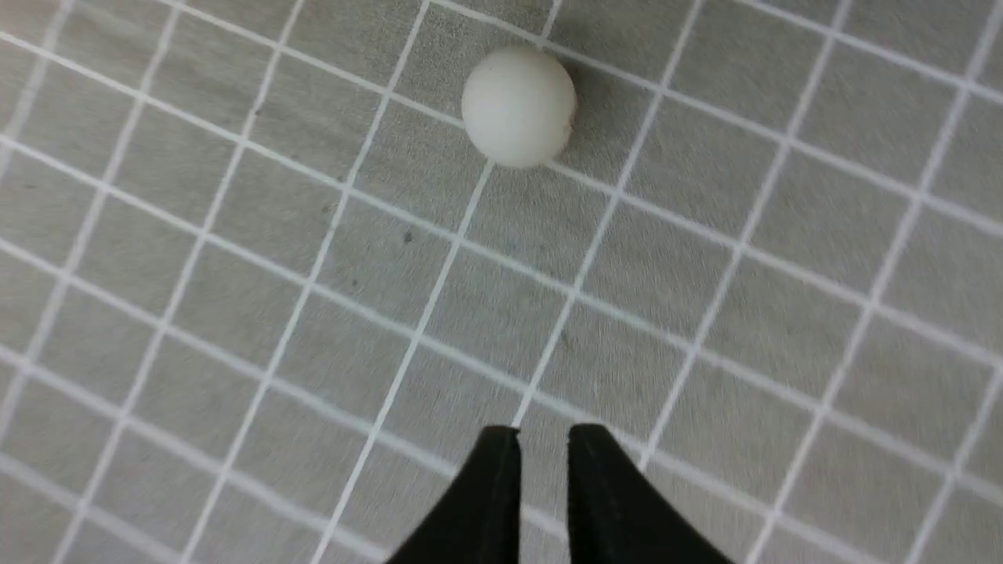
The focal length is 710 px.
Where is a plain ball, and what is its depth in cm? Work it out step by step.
Position in the image: (517, 104)
Endpoints: (519, 47), (519, 167)
Apparent size = 167 − 47 = 120 px
Real size ≈ 4.1 cm
Depth = focal length × real size ÷ apparent size = 710 × 4.1 ÷ 120 = 24.3 cm
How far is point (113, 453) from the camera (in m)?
0.292
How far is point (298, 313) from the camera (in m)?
0.286
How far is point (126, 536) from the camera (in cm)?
29.0
